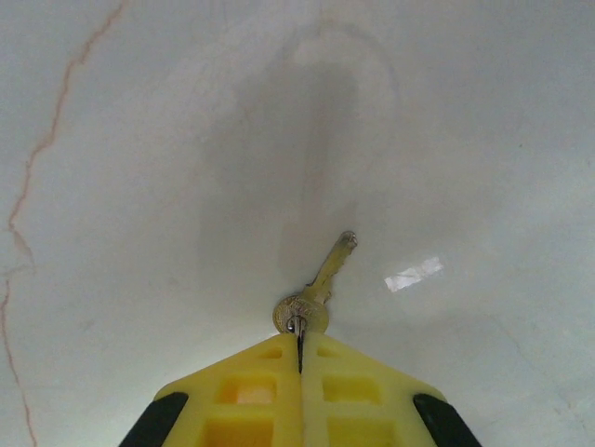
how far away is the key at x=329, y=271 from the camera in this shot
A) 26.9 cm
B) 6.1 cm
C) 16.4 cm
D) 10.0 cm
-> D)
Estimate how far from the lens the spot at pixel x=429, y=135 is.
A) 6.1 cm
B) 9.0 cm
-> B)
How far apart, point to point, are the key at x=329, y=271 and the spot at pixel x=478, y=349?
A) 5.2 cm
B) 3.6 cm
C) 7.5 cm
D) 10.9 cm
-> A)
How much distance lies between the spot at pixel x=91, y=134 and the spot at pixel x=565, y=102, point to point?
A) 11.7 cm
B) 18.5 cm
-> A)
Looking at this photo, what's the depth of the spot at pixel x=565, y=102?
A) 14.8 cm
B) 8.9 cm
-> B)
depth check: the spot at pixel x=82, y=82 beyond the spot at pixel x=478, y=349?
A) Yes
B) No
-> B)
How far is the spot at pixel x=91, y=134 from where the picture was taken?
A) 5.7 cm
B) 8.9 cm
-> B)
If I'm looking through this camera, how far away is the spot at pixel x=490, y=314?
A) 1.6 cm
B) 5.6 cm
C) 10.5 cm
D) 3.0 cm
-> C)
